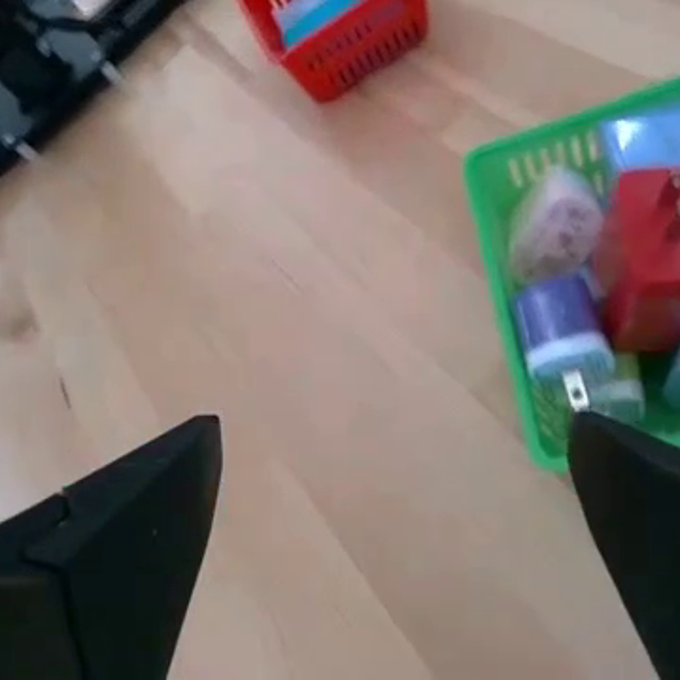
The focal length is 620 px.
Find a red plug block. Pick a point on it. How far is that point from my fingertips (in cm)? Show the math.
Where the fingertips would meet: pixel (404, 440), depth ≈ 10.9 cm
Red plug block: pixel (665, 231), depth ≈ 19.6 cm
Forward = object depth − fingertip depth = 19.6 − 10.9 = 8.7 cm
Right of the fingertips ≈ 9.2 cm
Down from the fingertips ≈ -5.2 cm
Distance = √(forward² + right² + down²) = √(8.7² + 9.2² + (-5.2)²) = 13.7 cm
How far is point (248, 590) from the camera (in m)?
0.298
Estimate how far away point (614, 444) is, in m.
0.092
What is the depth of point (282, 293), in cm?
37.1
